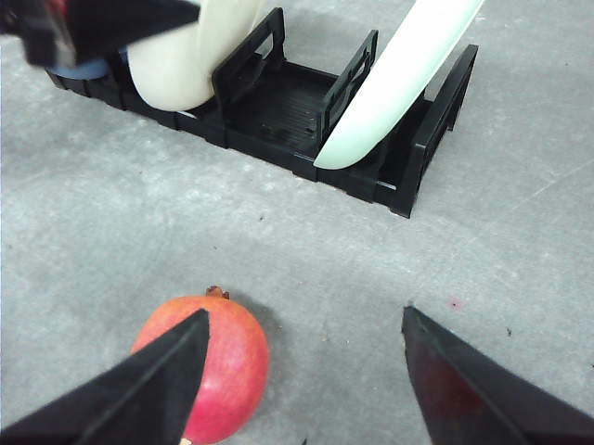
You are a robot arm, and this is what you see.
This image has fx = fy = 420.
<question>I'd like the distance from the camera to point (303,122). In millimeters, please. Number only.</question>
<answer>389</answer>
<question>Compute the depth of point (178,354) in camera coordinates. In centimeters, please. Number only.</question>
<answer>9.9</answer>
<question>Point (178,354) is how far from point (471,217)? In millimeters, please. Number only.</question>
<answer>279</answer>
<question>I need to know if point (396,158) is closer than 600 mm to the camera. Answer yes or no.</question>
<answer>Yes.</answer>
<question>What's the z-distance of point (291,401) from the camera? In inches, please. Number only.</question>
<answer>10.2</answer>
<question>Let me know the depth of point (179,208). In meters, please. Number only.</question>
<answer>0.348</answer>
